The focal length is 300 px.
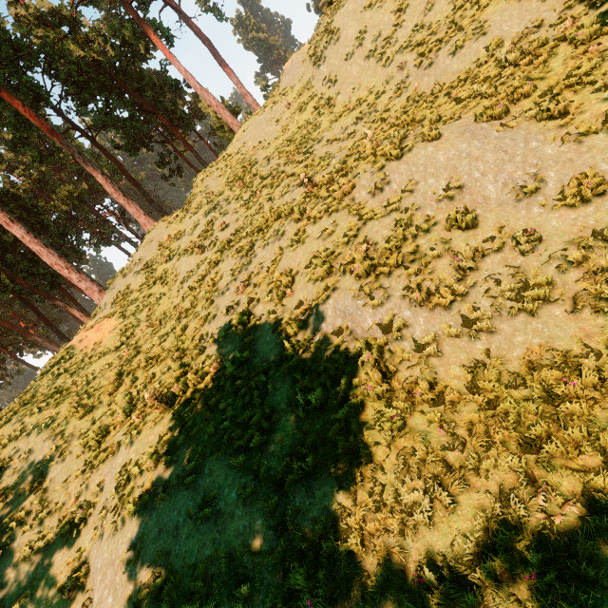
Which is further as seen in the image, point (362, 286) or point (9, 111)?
point (9, 111)

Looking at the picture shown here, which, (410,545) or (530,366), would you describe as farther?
(530,366)

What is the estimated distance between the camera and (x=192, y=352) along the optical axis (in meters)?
10.1

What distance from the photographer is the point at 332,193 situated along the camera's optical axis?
10.2m

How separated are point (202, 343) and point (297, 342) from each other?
4359mm

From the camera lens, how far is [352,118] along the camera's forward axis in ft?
48.5

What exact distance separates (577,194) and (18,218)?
40.9 metres

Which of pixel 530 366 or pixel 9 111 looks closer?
pixel 530 366

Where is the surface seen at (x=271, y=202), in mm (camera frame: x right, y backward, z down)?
(-1531, -14203, -4727)

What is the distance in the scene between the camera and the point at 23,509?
9.26 metres

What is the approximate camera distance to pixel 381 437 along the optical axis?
202 inches

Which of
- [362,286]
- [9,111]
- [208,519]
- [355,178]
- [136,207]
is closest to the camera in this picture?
[208,519]

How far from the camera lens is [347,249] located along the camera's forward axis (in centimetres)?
825

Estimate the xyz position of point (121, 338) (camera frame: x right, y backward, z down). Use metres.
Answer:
(-8.45, -14.05, 1.60)

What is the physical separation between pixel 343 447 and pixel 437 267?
416cm

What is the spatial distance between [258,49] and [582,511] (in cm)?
9716

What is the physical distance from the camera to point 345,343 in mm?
6805

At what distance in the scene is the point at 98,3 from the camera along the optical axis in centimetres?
2753

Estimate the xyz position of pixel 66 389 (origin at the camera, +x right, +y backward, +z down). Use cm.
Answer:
(-992, -1272, 356)

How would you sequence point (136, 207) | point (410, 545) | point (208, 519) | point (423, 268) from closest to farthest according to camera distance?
point (410, 545) < point (208, 519) < point (423, 268) < point (136, 207)

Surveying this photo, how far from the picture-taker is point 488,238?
20.7ft

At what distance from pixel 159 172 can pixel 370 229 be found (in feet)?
286

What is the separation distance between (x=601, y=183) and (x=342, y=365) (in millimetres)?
5918
